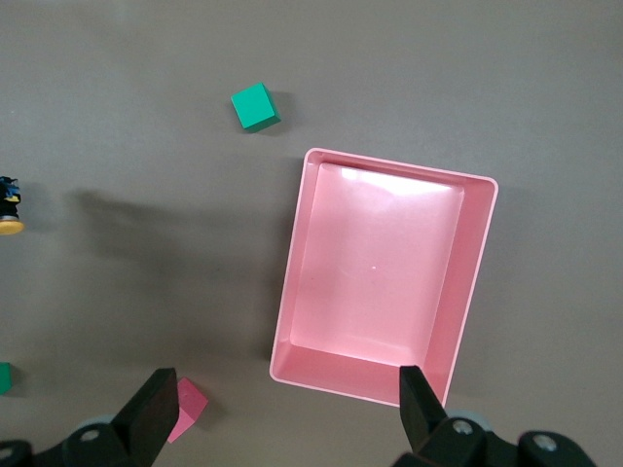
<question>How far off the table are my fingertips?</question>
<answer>Roughly 16.8 inches</answer>
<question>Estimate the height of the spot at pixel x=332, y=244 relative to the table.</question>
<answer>Roughly 0.0 inches</answer>
